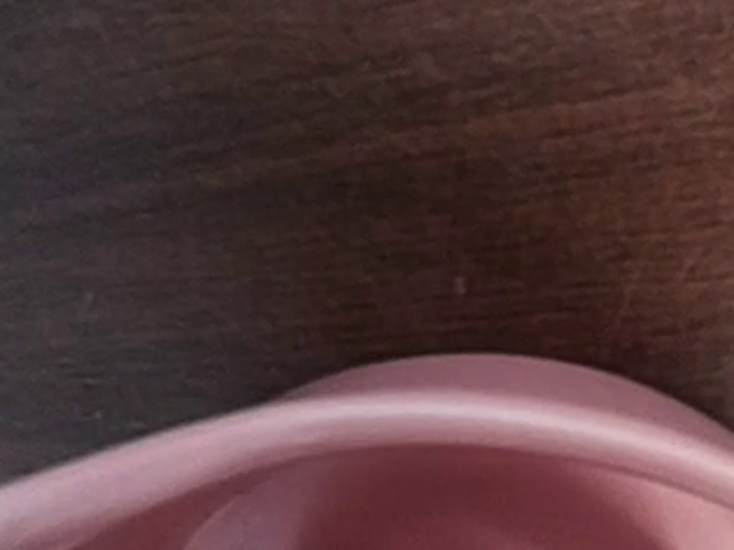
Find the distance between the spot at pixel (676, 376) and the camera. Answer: 100 mm.
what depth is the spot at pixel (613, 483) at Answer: 90 mm.
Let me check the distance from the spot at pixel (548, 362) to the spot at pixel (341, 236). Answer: 33 mm.
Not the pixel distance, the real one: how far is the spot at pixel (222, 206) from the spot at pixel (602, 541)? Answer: 70 mm.
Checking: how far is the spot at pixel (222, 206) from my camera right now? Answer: 114 mm.
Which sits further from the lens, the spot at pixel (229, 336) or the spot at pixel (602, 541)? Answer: The spot at pixel (229, 336).
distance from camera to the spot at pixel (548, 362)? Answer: 102 mm.
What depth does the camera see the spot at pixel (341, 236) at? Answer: 110 mm.
